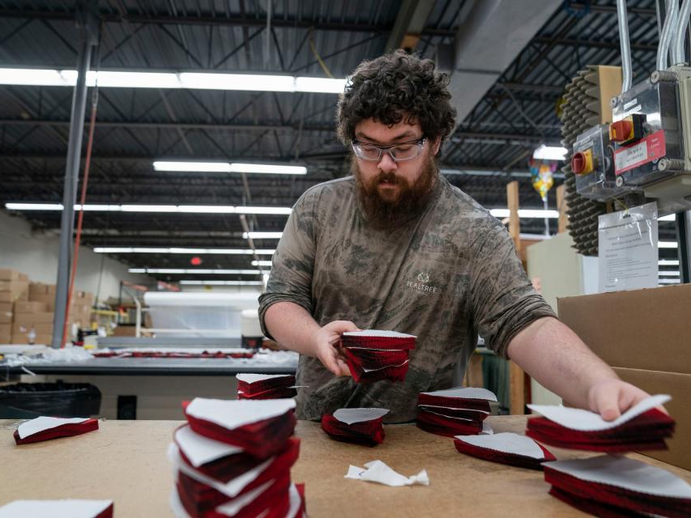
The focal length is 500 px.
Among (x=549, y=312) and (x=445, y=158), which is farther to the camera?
(x=445, y=158)

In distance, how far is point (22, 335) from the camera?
6.83 m

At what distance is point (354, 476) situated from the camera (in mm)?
813

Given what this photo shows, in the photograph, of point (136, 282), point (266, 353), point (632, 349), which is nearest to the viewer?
point (632, 349)

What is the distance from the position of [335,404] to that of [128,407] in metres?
2.23

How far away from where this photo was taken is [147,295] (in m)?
3.47

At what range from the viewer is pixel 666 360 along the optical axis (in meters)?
0.92

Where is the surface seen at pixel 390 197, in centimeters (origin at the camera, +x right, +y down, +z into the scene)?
(12, -16, 132)

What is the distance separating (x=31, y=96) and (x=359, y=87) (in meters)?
8.09

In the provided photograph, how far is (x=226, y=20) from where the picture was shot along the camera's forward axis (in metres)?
5.66

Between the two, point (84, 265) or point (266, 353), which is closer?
point (266, 353)

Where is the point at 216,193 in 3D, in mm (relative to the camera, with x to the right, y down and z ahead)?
(-3156, -1597, 12245)

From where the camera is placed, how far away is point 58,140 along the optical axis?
8855 mm

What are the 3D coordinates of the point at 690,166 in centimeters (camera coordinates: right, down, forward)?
(69, -19, 101)

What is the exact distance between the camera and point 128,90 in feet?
24.2

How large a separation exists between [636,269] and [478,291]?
375 mm

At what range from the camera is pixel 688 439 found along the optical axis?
2.87 feet

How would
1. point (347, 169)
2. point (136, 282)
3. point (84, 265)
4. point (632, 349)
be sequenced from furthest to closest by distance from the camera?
point (136, 282) → point (84, 265) → point (347, 169) → point (632, 349)

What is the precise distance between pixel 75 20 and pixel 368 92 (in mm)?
5054

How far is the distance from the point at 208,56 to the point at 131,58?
1.07 meters

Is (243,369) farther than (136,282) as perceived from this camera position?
No

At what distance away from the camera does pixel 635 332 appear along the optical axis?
100 cm

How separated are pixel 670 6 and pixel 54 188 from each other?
12269mm
